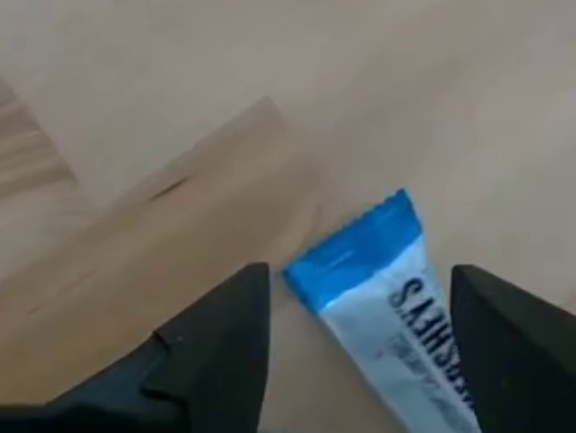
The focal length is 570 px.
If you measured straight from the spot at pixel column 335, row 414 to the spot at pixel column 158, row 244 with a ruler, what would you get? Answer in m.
0.058 meters
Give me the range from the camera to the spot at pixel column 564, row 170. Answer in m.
0.147 meters
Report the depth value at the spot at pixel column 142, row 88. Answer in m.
0.137 meters
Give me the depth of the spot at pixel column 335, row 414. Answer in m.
0.136 meters
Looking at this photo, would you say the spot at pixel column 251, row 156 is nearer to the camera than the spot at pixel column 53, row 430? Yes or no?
no
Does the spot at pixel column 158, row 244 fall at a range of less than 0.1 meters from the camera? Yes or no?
no
